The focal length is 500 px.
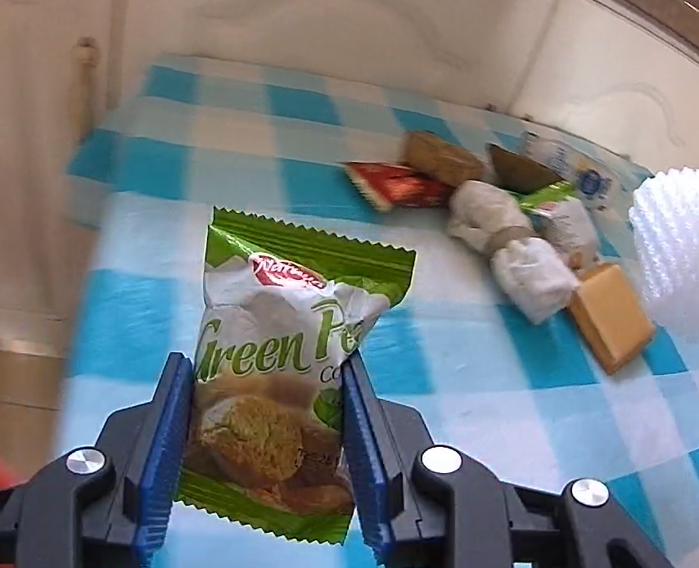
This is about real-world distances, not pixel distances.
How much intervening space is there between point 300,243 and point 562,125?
20.40 inches

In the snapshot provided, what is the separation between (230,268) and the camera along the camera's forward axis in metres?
0.126

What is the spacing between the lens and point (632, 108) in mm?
537

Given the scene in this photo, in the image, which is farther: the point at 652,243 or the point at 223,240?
the point at 652,243

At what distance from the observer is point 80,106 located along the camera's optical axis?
15.67 inches

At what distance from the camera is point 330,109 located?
384mm

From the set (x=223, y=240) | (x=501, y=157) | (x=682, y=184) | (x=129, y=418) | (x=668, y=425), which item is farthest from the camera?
(x=501, y=157)

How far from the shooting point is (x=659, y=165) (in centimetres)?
62.2

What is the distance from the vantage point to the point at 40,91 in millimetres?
378

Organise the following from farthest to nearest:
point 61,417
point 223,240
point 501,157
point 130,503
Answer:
point 501,157
point 61,417
point 223,240
point 130,503

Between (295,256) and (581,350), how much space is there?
0.215 m

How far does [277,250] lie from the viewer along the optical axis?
0.130 m

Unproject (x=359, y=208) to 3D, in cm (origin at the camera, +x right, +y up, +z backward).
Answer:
(0.6, 4.5, -29.9)

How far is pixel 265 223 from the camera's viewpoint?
133mm

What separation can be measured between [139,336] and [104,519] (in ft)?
0.431

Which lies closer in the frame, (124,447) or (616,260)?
(124,447)

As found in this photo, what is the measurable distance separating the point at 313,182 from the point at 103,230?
0.132m

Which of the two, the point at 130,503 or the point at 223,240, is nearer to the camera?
the point at 130,503

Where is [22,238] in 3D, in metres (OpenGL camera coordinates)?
(-0.383, 0.048, -0.501)

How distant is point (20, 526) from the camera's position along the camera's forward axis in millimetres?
57

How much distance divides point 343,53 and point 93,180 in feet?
0.880

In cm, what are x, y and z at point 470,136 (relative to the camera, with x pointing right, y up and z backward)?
(11.3, 13.1, -43.7)

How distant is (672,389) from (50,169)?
579 millimetres
